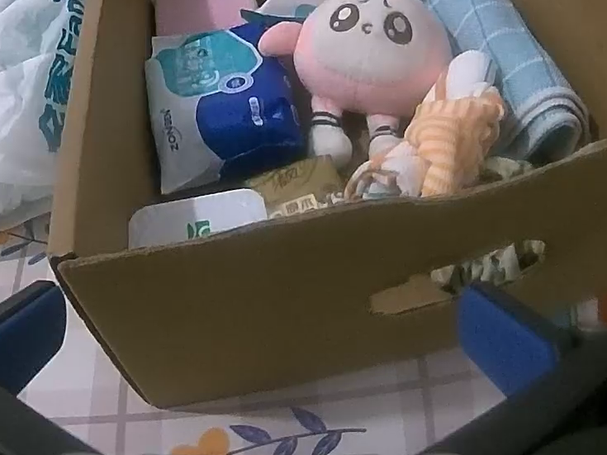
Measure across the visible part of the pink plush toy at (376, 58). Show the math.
Actual span ≈ 9.3 cm
Endpoints: (311, 93), (441, 25)
Span in the image = √((441 - 311)² + (93 - 25)²) = 147 px
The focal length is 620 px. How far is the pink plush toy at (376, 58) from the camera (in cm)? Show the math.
Distance from the camera = focal length · actual span / span in the image = 620 · 9.3 / 147 = 39.2 cm
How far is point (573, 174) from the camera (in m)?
0.210
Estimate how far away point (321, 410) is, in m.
0.273
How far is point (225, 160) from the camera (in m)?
0.352
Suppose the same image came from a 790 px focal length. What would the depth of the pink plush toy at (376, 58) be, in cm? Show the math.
Distance from the camera = focal length · actual span / span in the image = 790 · 9.3 / 147 = 50.0 cm
